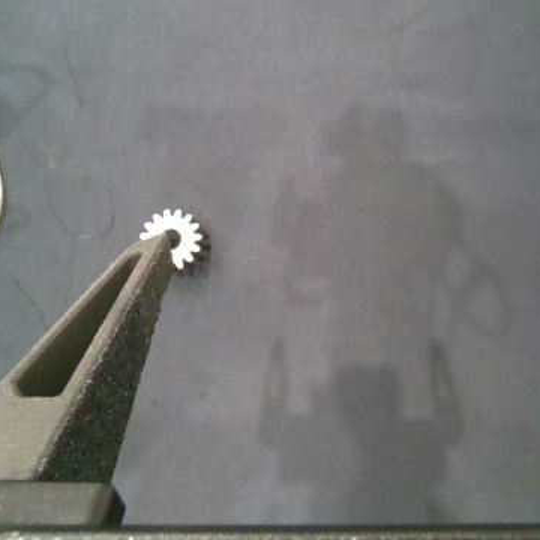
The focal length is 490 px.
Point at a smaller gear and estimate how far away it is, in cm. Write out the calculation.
Position in the image: (192, 249)
Edge pixels: (153, 214), (202, 261)
Apparent size = sqrt((202 - 153)^2 + (261 - 214)^2) = 68 px
Real size ≈ 4.5 cm
Distance from the camera = focal length * real size / apparent size = 490 * 4.5 / 68 = 32.4 cm
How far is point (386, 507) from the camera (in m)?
0.31
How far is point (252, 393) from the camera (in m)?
0.33
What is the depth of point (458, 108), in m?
0.36
